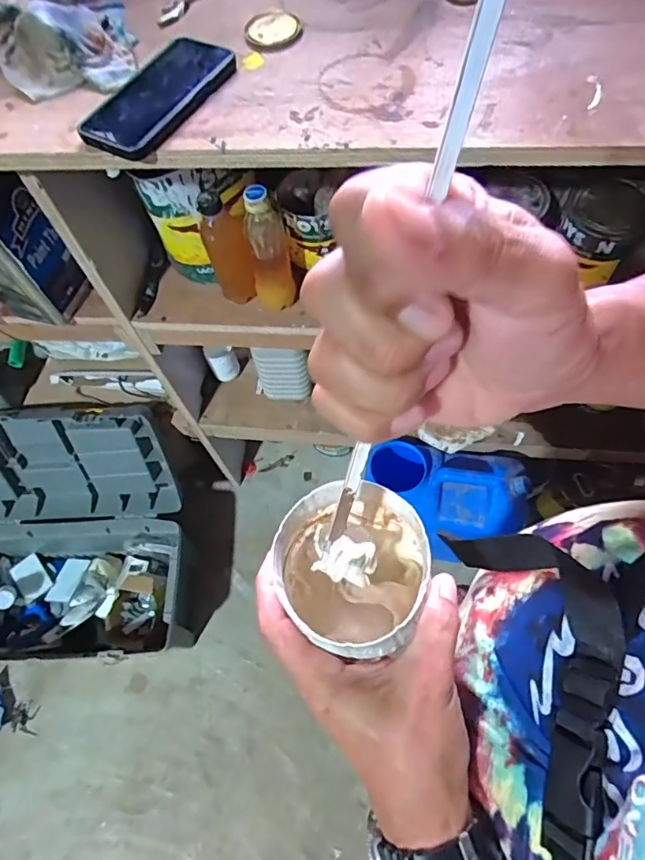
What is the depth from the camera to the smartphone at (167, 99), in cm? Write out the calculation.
Opposite edges: (104, 151), (220, 46)
Real span across the view ≈ 15.4 cm
Span in pixels = √((220 - 104)² + (151 - 46)²) = 156 px
Focal length ≈ 520 px
Distance from the camera = focal length · real span / span in pixels = 520 · 15.4 / 156 = 51.3 cm
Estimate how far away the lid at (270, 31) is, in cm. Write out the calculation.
Opposite edges: (244, 31), (303, 31)
Real span across the view ≈ 6.3 cm
Span in pixels = 303 - 244 = 59 px
Distance from the camera = focal length · real span / span in pixels = 520 · 6.3 / 59 = 55.5 cm
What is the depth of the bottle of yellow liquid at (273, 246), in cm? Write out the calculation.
Opposite edges: (256, 183), (280, 310)
Real span across the view ≈ 17.9 cm
Span in pixels = √((280 - 256)² + (310 - 183)²) = 129 px
Distance from the camera = focal length · real span / span in pixels = 520 · 17.9 / 129 = 72.2 cm
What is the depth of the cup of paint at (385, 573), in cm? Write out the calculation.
Opposite edges: (364, 481), (364, 661)
Real span across the view ≈ 10.9 cm
Span in pixels = 661 - 481 = 180 px
Distance from the camera = focal length · real span / span in pixels = 520 · 10.9 / 180 = 31.5 cm
